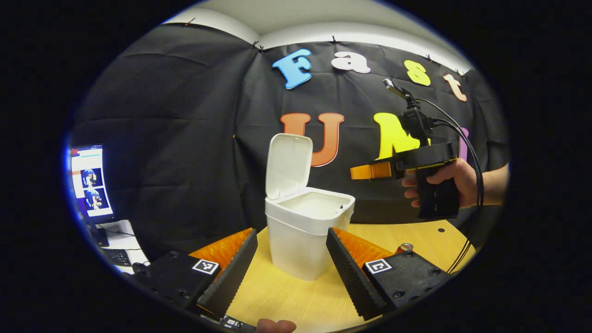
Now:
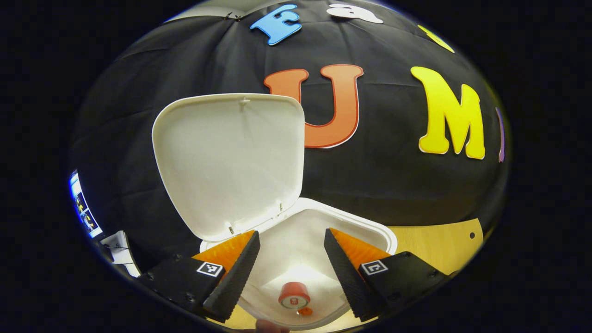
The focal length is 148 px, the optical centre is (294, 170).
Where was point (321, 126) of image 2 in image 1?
[315, 153]
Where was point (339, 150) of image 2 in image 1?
[325, 168]
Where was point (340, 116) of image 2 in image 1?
[327, 148]
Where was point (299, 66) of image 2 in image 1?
[305, 111]
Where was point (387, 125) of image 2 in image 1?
[354, 153]
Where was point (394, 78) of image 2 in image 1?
[362, 123]
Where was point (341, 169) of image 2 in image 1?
[325, 179]
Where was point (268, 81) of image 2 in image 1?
[283, 119]
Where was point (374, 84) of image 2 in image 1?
[349, 128]
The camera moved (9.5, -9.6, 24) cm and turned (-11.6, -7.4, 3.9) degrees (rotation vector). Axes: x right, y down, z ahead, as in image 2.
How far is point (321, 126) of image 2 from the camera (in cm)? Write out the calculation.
In image 1: (315, 153)
Lens distortion: too large to triangulate
Estimated depth ~ 38.9 cm
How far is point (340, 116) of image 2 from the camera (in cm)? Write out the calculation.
In image 1: (327, 148)
Lens distortion: too large to triangulate
Estimated depth ~ 36.1 cm
